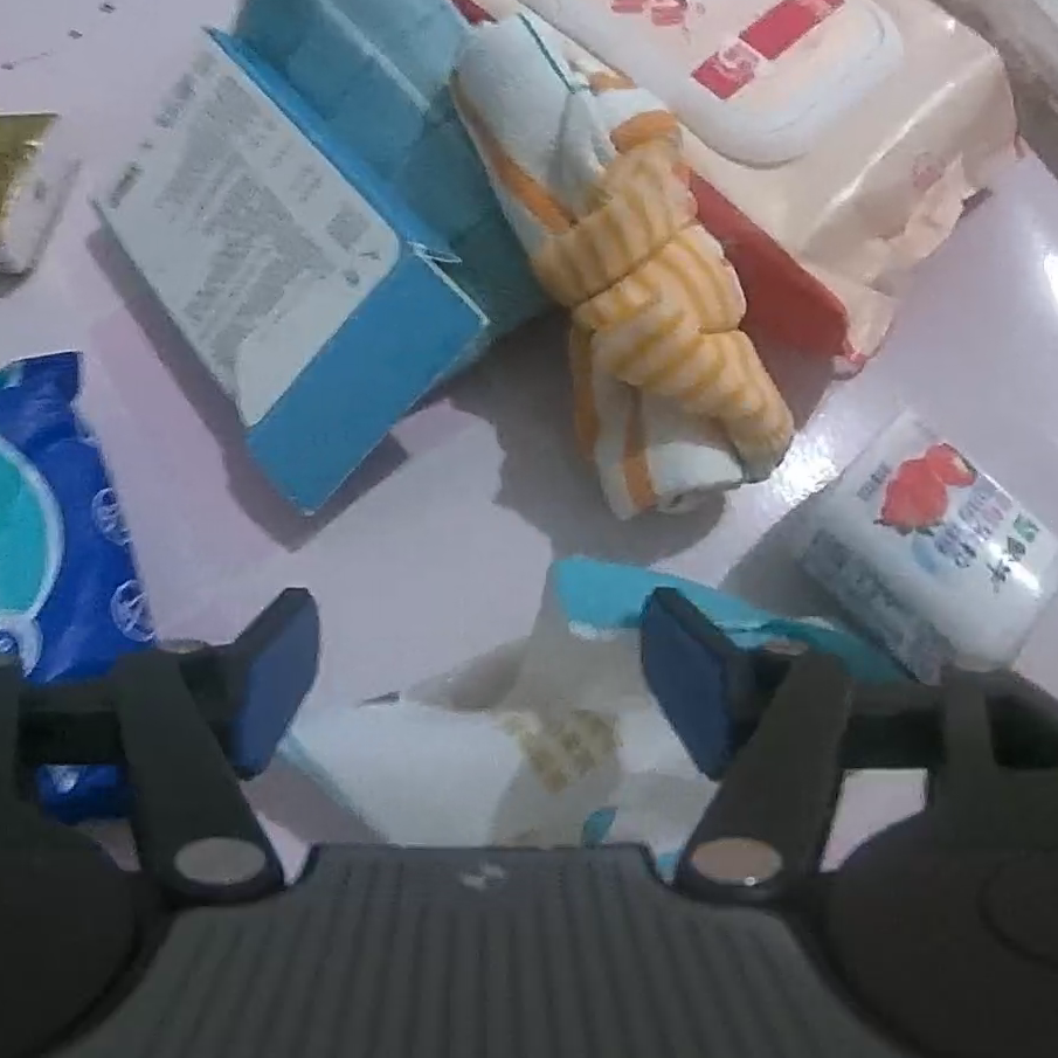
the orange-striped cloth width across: 4 cm
